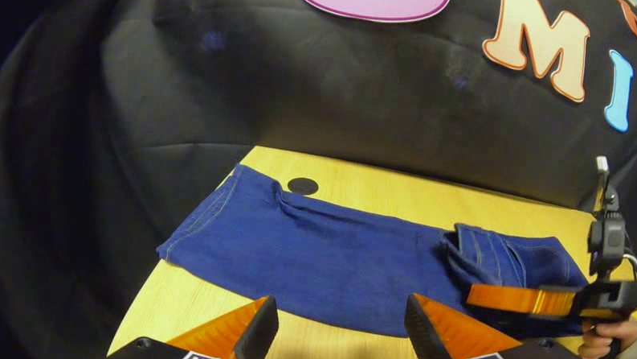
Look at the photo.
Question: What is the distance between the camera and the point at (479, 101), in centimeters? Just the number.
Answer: 34.2

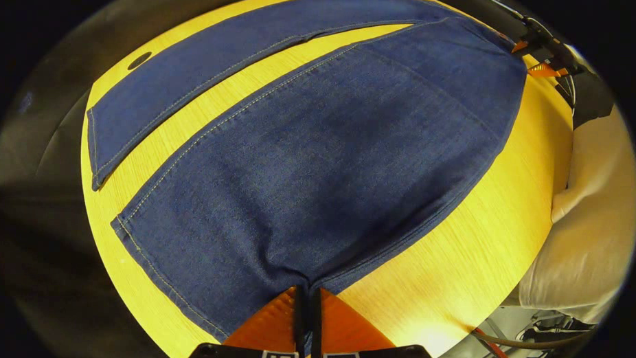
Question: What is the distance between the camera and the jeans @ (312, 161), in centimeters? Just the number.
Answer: 14.7

